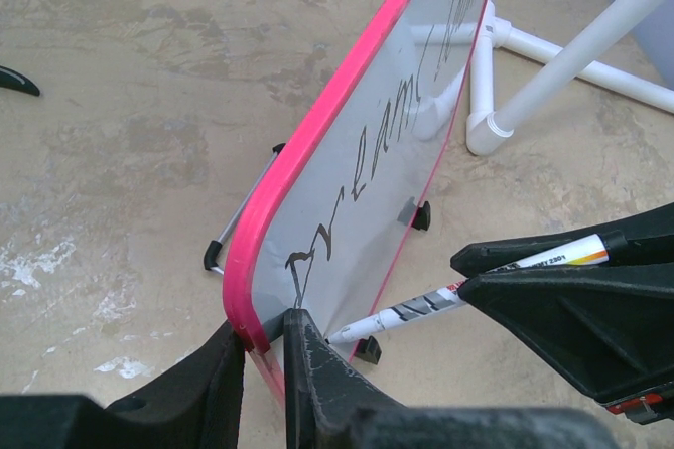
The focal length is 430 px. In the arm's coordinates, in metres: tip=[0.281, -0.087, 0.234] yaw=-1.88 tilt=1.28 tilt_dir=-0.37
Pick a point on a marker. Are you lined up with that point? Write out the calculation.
Marker: pixel (585, 251)
Where the gripper would land if lowered vertically: (271, 316)
Gap right in the picture ≈ 0.117 m
Gap up in the picture ≈ 0.027 m
Picture right, in the arm's axes = (cos(yaw), sin(yaw)) = (cos(-1.88), sin(-1.88)) = (-0.304, -0.953)
Picture up, in the arm's axes = (-sin(yaw), cos(yaw)) = (0.953, -0.304)
Move = gap right * picture right + gap up * picture up = 0.117 * (-0.304, -0.953) + 0.027 * (0.953, -0.304) = (-0.010, -0.120) m
New position = tip + move = (0.281, -0.087) + (-0.010, -0.120) = (0.271, -0.207) m
Distance to move = sqrt((-0.010)^2 + (-0.120)^2) = 0.120 m
Lined up (within 0.02 m)? 0.120 >= 0.02, so no
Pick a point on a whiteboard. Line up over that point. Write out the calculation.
Whiteboard: pixel (321, 231)
Where the gripper would land if lowered vertically: (271, 316)
Gap right in the picture ≈ 0.015 m
Gap up in the picture ≈ 0.029 m
Picture right, in the arm's axes = (cos(yaw), sin(yaw)) = (cos(-1.88), sin(-1.88)) = (-0.304, -0.953)
Picture up, in the arm's axes = (-sin(yaw), cos(yaw)) = (0.953, -0.304)
Move = gap right * picture right + gap up * picture up = 0.015 * (-0.304, -0.953) + 0.029 * (0.953, -0.304) = (0.023, -0.023) m
New position = tip + move = (0.281, -0.087) + (0.023, -0.023) = (0.304, -0.110) m
Distance to move = sqrt(0.023^2 + (-0.023)^2) = 0.033 m
Already lined up (within 0.02 m)? 0.033 >= 0.02, so no
